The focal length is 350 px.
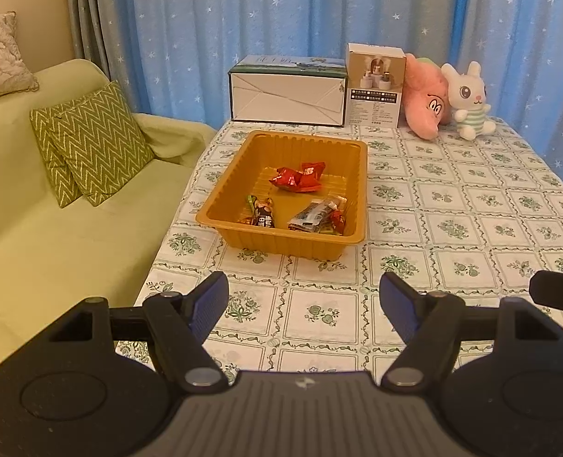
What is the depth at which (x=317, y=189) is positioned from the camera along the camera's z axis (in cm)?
57.8

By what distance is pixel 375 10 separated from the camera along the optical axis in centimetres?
85.9

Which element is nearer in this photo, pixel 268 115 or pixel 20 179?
pixel 268 115

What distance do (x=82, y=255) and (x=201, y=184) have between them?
588 millimetres

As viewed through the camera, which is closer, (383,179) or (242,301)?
(242,301)

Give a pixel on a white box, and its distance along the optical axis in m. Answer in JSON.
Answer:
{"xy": [286, 98], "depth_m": 0.758}

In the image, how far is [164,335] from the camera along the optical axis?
3.06 inches

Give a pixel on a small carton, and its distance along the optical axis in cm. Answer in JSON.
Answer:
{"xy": [375, 87], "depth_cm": 72.7}

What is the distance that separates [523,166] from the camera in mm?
647

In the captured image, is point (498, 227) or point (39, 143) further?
point (39, 143)

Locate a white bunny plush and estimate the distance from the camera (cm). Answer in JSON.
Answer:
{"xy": [468, 100], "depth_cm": 68.3}

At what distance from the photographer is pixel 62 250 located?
3.056 ft

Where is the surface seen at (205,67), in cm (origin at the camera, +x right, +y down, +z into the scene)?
(-30.0, -60.8, 119.5)

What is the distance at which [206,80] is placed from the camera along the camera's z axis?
1.236 meters

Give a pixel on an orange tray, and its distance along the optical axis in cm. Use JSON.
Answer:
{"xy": [230, 198], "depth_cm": 51.0}

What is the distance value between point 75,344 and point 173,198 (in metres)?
1.140

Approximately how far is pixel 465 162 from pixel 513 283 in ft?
1.114

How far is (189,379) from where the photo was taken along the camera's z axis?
63 millimetres

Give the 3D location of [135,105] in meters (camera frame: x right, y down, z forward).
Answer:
(-0.676, -0.542, 1.401)

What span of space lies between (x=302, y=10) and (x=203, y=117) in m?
0.625

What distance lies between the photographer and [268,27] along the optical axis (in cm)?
98.8

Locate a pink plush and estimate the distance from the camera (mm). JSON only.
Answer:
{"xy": [426, 105], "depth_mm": 728}
